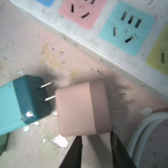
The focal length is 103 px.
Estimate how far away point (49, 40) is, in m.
0.122
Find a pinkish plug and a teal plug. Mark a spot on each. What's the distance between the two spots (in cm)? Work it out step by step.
Pinkish plug: at (82, 108), depth ≈ 8.6 cm
Teal plug: at (15, 103), depth ≈ 9.1 cm
Offset across the image ≈ 6.0 cm
Depth offset = 9.1 − 8.6 = 0.5 cm
Total distance = √(offset across the image² + depth offset²) = √(6.0² + 0.5²) = 6.0 cm
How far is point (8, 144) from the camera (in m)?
0.116
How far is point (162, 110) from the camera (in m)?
0.104
